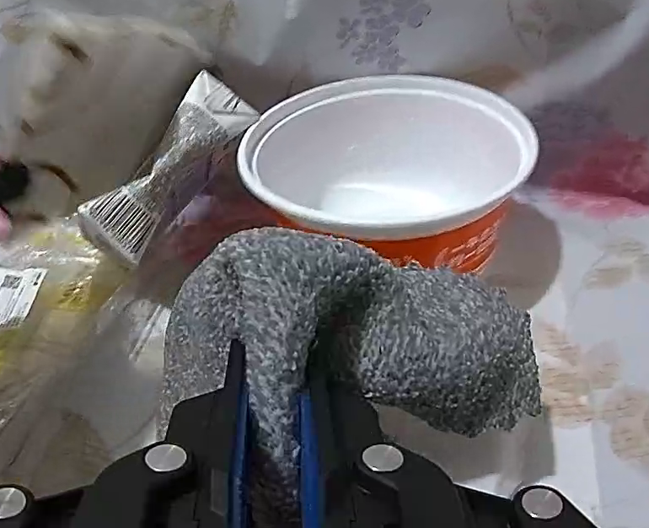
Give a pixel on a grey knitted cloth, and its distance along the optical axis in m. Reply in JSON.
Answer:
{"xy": [349, 320], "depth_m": 0.116}

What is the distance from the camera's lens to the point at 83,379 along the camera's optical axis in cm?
23.7

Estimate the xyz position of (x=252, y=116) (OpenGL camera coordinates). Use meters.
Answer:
(-0.037, 0.077, -0.262)

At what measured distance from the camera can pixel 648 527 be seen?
0.489 feet

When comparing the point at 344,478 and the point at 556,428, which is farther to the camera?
the point at 556,428

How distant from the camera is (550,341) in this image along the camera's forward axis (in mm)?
229

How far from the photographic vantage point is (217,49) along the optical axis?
0.289 metres

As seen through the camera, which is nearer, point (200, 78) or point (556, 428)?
point (556, 428)

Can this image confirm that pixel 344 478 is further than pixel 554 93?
No

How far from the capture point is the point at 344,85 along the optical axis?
29.4 cm

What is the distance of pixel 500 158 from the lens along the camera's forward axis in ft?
0.802

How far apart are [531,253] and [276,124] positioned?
160 millimetres

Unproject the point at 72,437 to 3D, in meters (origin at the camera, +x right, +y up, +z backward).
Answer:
(-0.114, -0.083, -0.212)

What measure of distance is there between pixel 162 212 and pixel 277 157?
0.225ft

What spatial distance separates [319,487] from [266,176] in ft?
0.640

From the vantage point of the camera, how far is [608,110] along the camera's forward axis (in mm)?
272

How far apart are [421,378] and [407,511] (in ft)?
0.171

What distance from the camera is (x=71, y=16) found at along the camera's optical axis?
0.274 m
